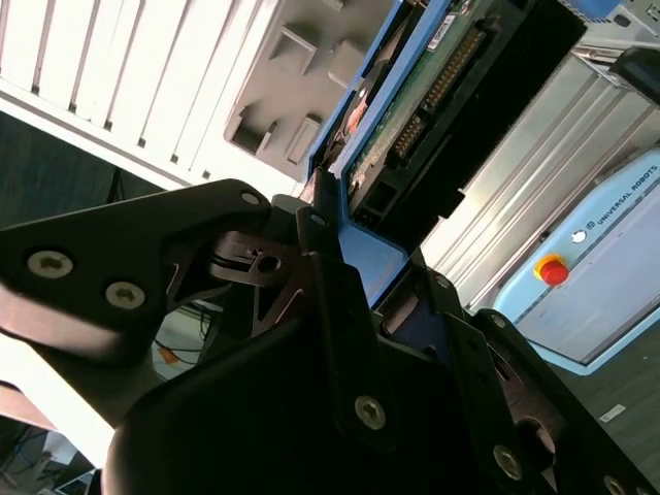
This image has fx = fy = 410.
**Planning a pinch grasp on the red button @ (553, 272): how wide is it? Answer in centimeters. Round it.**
about 3 centimeters

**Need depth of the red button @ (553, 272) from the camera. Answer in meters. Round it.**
about 0.48 meters

